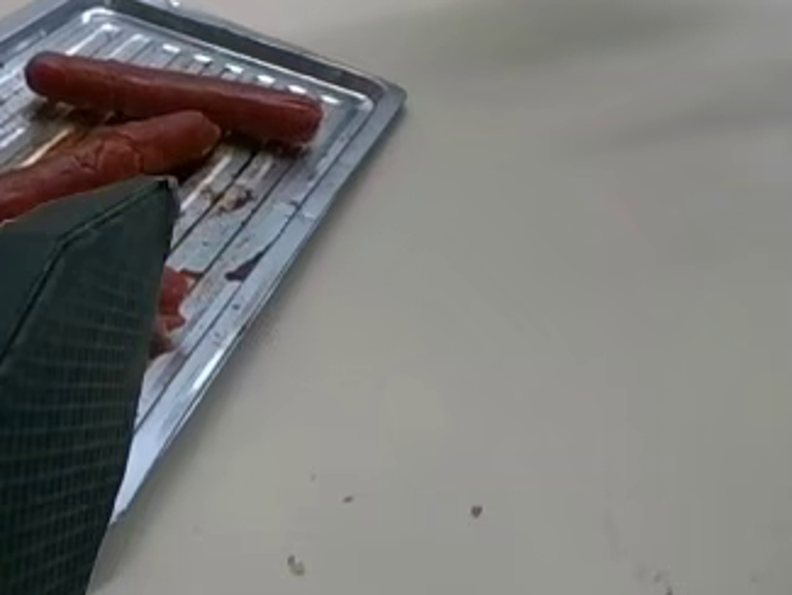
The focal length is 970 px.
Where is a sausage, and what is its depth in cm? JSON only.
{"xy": [108, 86], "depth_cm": 30.5}
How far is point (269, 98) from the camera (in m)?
0.313
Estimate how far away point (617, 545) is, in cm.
21.0
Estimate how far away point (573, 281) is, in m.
0.288
